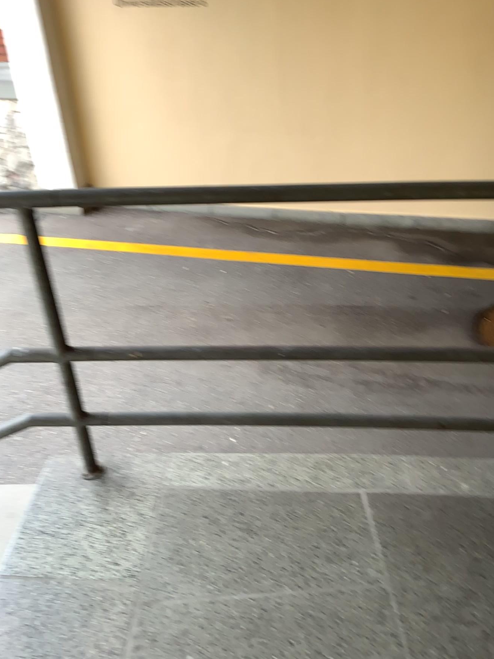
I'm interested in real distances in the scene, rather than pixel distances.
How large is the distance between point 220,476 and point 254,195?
93cm

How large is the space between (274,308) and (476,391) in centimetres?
150

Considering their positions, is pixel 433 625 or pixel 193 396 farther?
pixel 193 396

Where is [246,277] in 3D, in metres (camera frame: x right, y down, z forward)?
(0.00, -0.42, 4.84)

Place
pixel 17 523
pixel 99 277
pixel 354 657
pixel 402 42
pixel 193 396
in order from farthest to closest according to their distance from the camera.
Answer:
pixel 99 277, pixel 402 42, pixel 193 396, pixel 17 523, pixel 354 657

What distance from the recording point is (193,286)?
15.5 feet

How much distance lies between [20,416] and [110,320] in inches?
41.4

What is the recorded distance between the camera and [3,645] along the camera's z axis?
148cm

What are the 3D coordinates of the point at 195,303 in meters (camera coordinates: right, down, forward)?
(-0.38, -0.20, 4.46)

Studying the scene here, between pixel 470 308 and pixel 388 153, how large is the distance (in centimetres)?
153

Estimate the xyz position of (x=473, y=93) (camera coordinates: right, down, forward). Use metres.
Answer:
(1.71, -1.78, 4.53)

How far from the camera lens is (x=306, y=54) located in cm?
469

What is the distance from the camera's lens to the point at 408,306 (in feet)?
14.3

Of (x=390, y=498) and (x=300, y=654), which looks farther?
(x=390, y=498)

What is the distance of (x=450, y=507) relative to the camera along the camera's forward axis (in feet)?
5.77

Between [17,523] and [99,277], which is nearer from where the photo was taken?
[17,523]

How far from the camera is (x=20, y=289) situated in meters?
4.86

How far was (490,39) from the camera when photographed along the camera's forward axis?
4.29m

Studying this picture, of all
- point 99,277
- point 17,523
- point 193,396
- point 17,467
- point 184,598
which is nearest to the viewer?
point 184,598

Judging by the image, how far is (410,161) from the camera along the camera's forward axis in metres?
4.97

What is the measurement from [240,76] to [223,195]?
4.02m

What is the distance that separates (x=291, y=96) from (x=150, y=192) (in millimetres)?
3864

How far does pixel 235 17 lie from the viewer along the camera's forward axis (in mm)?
4754
